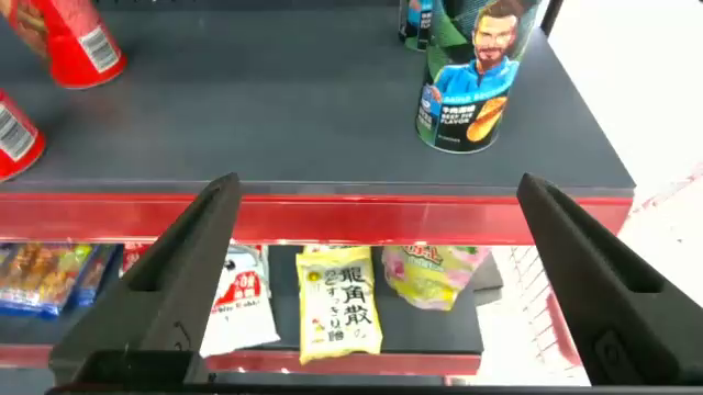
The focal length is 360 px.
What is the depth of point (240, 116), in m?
0.320
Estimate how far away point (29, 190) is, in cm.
26.7
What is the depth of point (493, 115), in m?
0.268
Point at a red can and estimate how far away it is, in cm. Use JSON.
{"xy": [59, 26], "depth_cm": 30.0}
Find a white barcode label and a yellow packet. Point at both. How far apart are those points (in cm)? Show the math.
White barcode label: pixel (101, 53), depth ≈ 33.2 cm
Yellow packet: pixel (341, 327), depth ≈ 58.9 cm
Offset in the image plane ≈ 41.2 cm
Depth offset = 58.9 - 33.2 = 25.7 cm
Total distance = sqrt(offset in the image plane^2 + depth offset^2) = sqrt(41.2^2 + 25.7^2) = 48.6 cm
